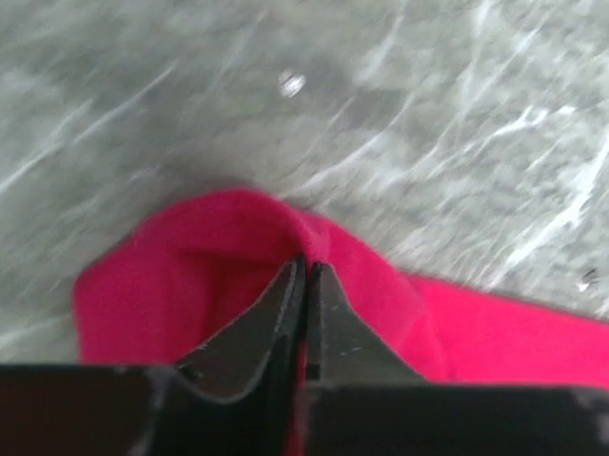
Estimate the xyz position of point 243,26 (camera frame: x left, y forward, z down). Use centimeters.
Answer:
(1.6, 14.9, -5.4)

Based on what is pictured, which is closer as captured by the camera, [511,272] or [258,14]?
[258,14]

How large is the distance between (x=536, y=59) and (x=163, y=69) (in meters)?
0.13

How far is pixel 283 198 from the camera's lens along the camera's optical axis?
0.562 feet

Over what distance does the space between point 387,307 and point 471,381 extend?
65 mm

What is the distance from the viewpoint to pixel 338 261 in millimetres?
183

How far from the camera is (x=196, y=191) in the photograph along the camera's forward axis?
15.9 cm

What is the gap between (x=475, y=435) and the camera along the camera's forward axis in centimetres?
3.2

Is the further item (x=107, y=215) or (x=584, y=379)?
(x=584, y=379)

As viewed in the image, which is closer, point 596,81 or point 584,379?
point 596,81

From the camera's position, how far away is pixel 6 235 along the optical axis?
141mm

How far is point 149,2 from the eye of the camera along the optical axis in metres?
0.14

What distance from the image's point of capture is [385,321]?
196 millimetres

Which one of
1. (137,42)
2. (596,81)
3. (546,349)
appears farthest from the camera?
(546,349)

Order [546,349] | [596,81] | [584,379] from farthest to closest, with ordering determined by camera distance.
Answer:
1. [584,379]
2. [546,349]
3. [596,81]

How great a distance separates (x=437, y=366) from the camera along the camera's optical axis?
0.712 feet

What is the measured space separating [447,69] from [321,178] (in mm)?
57

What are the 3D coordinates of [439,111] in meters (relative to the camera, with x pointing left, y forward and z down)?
(-0.046, 0.186, -0.039)

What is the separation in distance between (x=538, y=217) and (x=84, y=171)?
173mm

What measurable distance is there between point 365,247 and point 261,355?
0.349ft

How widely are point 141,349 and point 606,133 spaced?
20.0cm

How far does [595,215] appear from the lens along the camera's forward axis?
0.793ft

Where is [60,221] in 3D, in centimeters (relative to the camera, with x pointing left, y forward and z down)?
(6.2, 14.6, -0.2)
